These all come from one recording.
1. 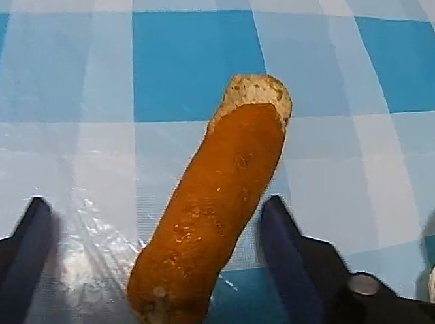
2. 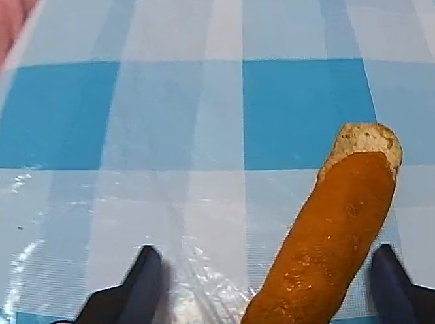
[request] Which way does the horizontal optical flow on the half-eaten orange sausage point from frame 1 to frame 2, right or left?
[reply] right
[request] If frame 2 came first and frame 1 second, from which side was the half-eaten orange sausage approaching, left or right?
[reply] right
